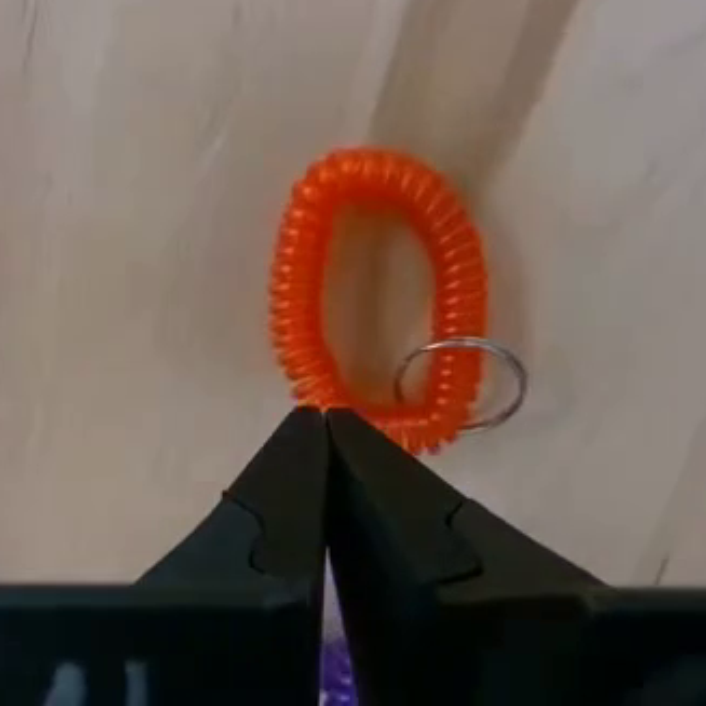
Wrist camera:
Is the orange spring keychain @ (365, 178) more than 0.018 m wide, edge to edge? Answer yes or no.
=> Yes.
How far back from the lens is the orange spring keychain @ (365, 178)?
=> 12.6 cm.
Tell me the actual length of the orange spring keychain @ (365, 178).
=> 6.1 cm.
